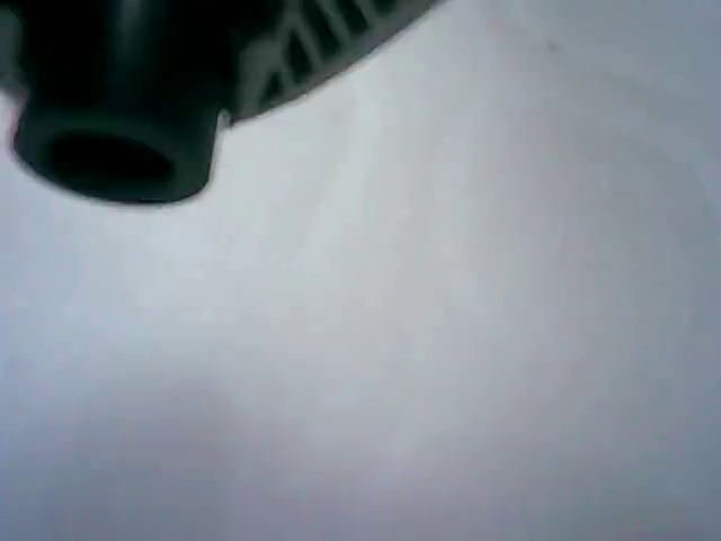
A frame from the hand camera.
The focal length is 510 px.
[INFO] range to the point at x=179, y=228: 18.4 centimeters
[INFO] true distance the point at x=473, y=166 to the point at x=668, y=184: 6.2 centimeters
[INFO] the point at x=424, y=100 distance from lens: 15.6 centimeters
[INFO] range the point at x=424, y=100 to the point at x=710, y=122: 8.6 centimeters
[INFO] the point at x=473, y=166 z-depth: 16.5 centimeters
